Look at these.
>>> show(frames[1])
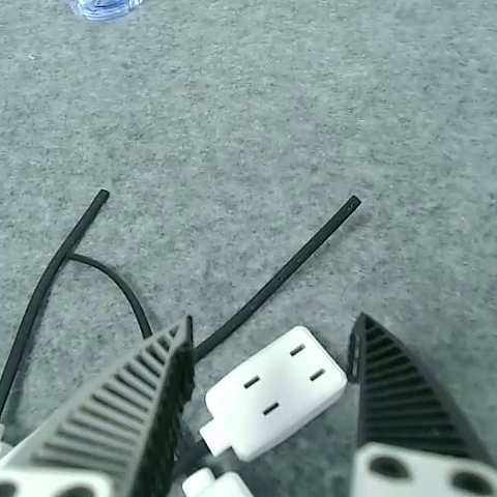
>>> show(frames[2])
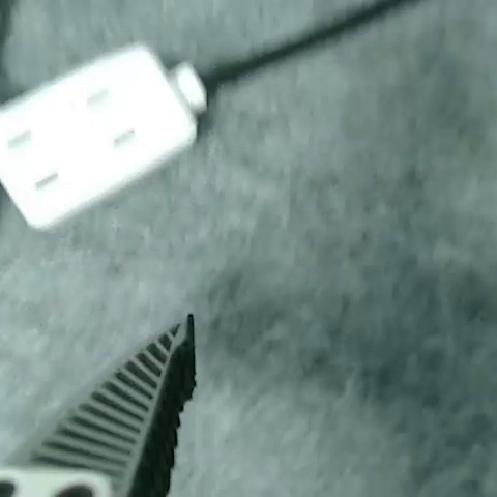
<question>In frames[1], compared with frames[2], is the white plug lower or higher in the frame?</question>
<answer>Lower.</answer>
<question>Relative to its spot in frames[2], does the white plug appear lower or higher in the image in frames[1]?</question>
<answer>Lower.</answer>
